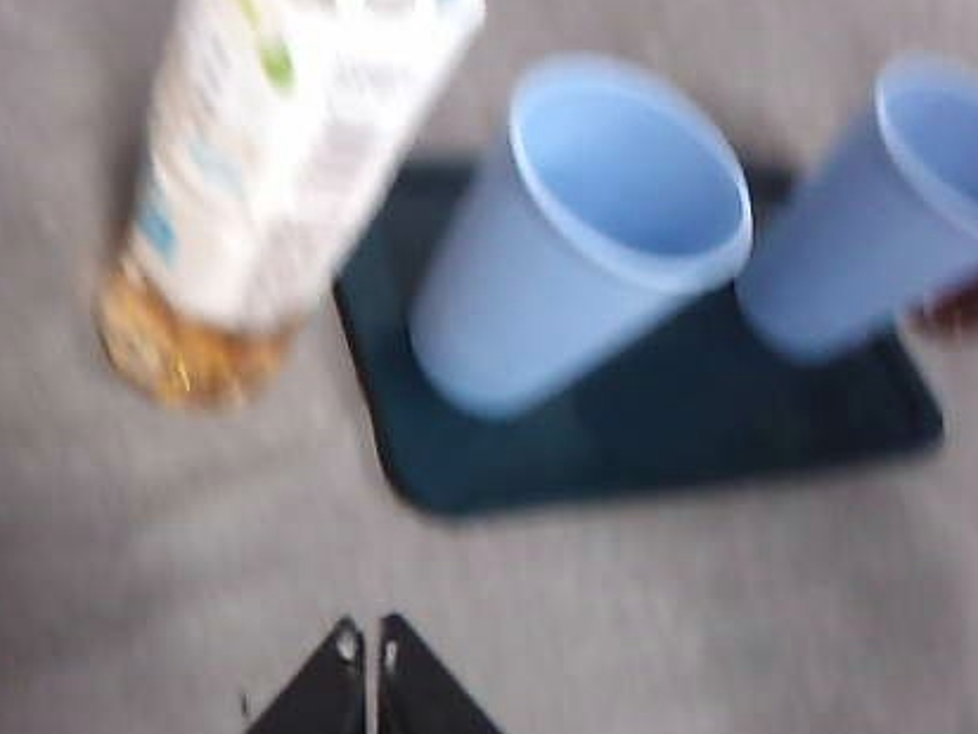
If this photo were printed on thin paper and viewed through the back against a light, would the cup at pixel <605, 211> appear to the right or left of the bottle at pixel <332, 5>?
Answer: left
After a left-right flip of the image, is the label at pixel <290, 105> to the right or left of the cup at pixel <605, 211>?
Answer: right
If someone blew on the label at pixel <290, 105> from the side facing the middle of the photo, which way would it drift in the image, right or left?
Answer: left
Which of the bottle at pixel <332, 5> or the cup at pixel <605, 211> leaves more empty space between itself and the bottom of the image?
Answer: the bottle
